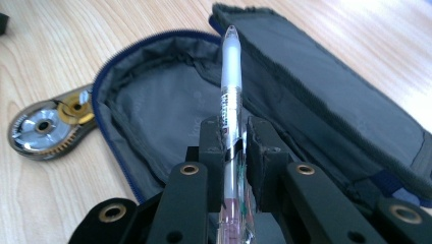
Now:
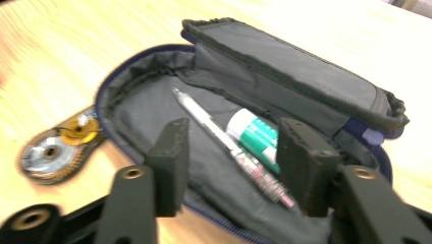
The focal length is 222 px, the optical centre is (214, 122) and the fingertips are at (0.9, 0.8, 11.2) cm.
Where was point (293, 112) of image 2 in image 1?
[316, 142]
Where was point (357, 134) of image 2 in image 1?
[386, 190]
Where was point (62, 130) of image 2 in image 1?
[60, 104]
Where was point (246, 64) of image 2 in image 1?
[274, 73]
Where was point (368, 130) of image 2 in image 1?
[402, 190]
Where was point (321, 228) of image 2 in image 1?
out of view
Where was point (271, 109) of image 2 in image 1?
[291, 131]
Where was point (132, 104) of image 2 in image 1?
[138, 90]
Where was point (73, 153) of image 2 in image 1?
[67, 131]
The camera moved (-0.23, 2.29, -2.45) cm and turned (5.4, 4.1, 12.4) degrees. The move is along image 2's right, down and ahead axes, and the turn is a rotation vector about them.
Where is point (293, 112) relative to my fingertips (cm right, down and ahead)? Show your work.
In image 1: (316, 142)
Lens distortion: small
With the camera's turn undone = (316, 142) rotated by (-5.4, -4.1, -12.4) degrees = (302, 142)
Disparity in y = 142 - 112 = 30 px
Pixels from centre = 142 - 122 = 20 px
Depth = (focal length × move down - pixels from centre × move ahead) / disparity = (222 × 2.29 - 20 × (-2.45)) / 30 = (508.38 - (-49)) / 30 = 557.38 / 30 = 18.6 cm
Right of the camera = (x - centre x) × depth / focal length = (293 - 214) × 18.6 / 222 = 6.6 cm
Down from the camera = (y - centre y) × depth / focal length = (112 - 122) × 18.6 / 222 = -0.8 cm
From the fingertips = (right, down, depth) - fingertips = (6.6, -0.8, 18.6) - (0.9, 0.8, 11.2) = (5.7, -1.6, 7.4) cm
Between the fingers? no
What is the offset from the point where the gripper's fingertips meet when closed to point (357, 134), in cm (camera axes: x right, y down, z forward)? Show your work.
In image 1: (386, 190)
Lens distortion: small
With the camera's turn undone = (386, 190) rotated by (-5.4, -4.1, -12.4) degrees = (378, 173)
Disparity in y = 173 - 134 = 39 px
Pixels from centre = 173 - 122 = 51 px
Depth = (focal length × move down - pixels from centre × move ahead) / disparity = (222 × 2.29 - 51 × (-2.45)) / 39 = (508.38 - (-124.95)) / 39 = 633.33 / 39 = 16.2 cm
Right of the camera = (x - centre x) × depth / focal length = (357 - 214) × 16.2 / 222 = 10.4 cm
Down from the camera = (y - centre y) × depth / focal length = (134 - 122) × 16.2 / 222 = 0.9 cm
From the fingertips = (right, down, depth) - fingertips = (10.4, 0.9, 16.2) - (0.9, 0.8, 11.2) = (9.5, 0.1, 5.0) cm
Between the fingers? no
